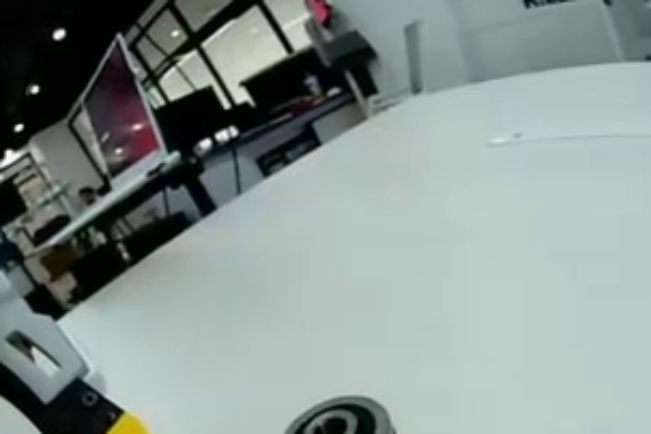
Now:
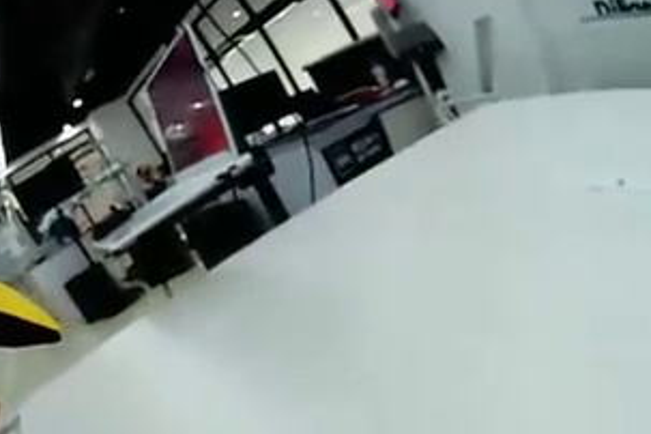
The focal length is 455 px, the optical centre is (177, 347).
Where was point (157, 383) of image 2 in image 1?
[95, 344]
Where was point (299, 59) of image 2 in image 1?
[236, 74]
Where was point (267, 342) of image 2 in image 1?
[191, 296]
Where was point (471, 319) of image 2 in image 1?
[368, 247]
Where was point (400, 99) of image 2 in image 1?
[333, 107]
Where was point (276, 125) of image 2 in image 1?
[212, 139]
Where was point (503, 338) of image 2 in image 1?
[396, 254]
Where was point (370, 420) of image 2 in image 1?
[277, 327]
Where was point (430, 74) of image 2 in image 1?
[362, 80]
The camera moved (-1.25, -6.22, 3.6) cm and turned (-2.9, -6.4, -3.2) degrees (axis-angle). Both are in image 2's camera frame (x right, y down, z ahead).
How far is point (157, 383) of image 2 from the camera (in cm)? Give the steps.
In image 1: (95, 344)
Lens distortion: small
With the camera's turn undone = (95, 344) rotated by (2.9, 6.4, 3.2) degrees = (147, 318)
Shift in y = 318 - 383 = -65 px
Pixels from centre = 318 - 347 = -29 px
Depth = (focal length * move down - pixels from centre * move ahead) / shift = (455 * (-6.22) - (-29) * 3.6) / (-65) = (-2830.1 - (-104.4)) / (-65) = -2725.7 / (-65) = 41.9 cm
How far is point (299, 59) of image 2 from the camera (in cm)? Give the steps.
In image 1: (236, 74)
Lens distortion: too large to triangulate
Estimated depth ~ 313.8 cm
